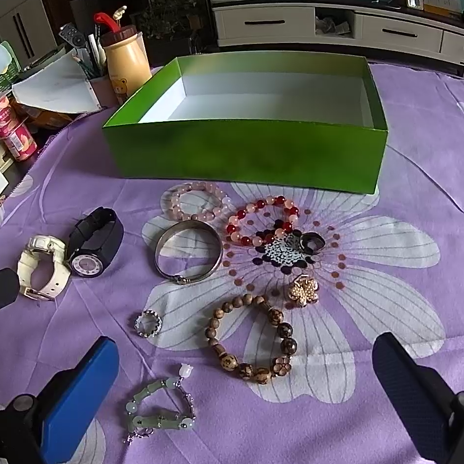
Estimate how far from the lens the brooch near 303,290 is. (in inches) roughly 8.3 inches
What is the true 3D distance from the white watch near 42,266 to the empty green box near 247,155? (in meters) roughly 0.238 meters
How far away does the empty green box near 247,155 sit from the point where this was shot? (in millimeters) roughly 268 millimeters
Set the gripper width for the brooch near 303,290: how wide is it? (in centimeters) roughly 2.2 centimeters
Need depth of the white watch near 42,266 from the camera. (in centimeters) roughly 26.6 centimeters
